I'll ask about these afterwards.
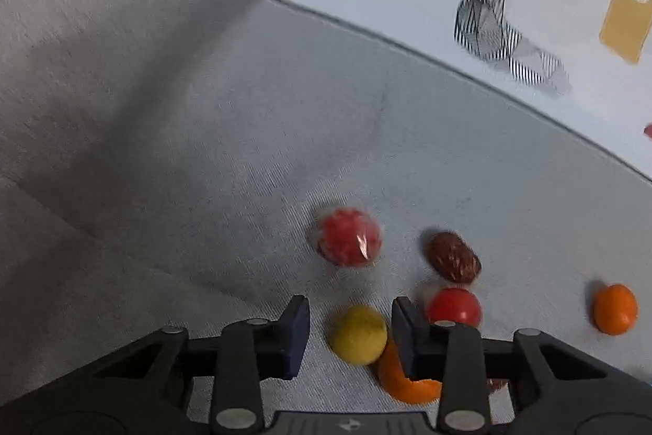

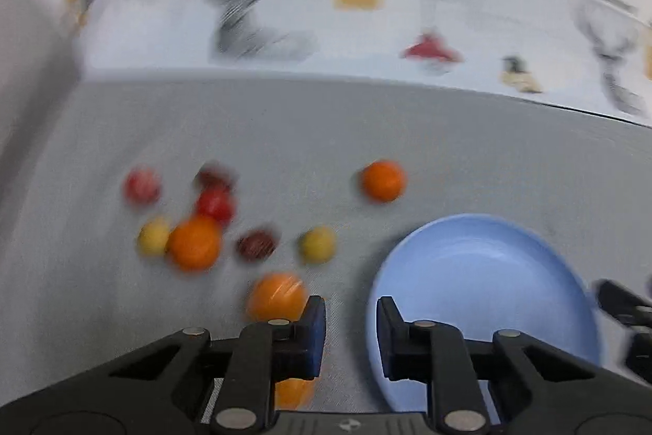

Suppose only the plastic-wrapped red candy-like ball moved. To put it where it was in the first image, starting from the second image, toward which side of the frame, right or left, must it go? right
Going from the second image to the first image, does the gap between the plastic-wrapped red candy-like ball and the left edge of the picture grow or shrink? grow
